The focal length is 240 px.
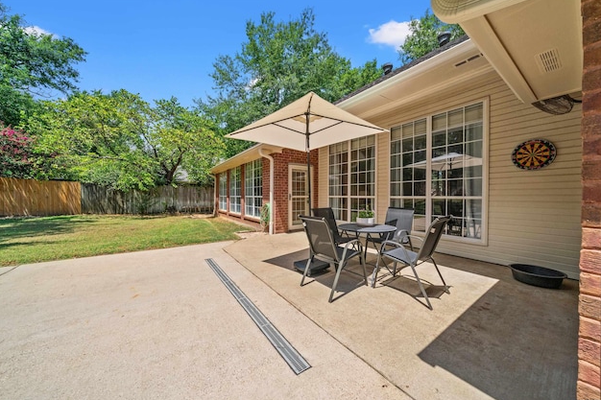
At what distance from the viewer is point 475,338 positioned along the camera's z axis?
6.77ft

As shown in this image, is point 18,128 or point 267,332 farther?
point 18,128

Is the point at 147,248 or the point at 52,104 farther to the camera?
the point at 52,104

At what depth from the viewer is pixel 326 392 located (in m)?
1.53

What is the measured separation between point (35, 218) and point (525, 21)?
1721 centimetres

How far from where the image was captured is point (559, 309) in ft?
8.25

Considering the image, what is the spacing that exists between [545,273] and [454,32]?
17046 mm

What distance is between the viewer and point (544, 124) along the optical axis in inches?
141

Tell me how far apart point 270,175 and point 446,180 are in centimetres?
474

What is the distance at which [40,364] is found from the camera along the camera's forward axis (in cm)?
186

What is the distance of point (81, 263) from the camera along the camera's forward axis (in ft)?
14.6

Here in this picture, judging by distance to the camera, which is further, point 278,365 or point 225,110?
point 225,110

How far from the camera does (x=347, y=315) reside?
2.49 meters

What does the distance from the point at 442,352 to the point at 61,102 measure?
1658 cm

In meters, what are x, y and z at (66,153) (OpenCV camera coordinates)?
(-11.44, -2.26, 11.73)

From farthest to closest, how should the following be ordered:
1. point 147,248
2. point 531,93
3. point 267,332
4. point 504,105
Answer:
point 147,248, point 504,105, point 531,93, point 267,332

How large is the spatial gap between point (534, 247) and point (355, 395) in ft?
13.2

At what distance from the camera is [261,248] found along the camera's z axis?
546 centimetres

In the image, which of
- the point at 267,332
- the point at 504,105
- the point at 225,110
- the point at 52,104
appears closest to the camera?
the point at 267,332

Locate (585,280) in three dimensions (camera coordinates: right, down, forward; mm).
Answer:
(1264, 358, 1033)

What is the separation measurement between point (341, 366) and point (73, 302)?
3.27m

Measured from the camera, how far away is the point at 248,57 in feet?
58.7

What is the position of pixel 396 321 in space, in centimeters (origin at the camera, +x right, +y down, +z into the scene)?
(96, 122, 234)
